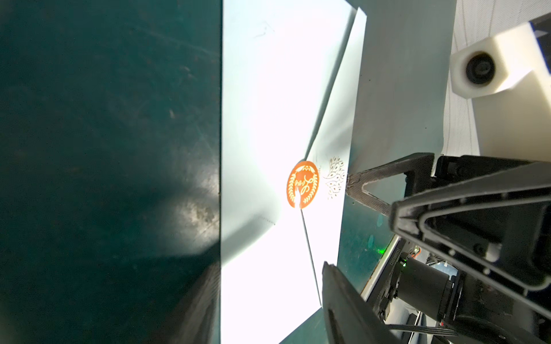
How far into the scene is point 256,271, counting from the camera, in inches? 4.5 in.
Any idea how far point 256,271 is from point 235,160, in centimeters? 6.6 cm.
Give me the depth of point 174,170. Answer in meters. 0.076 m.
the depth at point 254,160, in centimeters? 10.0 cm.
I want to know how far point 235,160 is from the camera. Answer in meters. 0.093 m.
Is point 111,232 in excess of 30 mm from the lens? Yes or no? Yes.
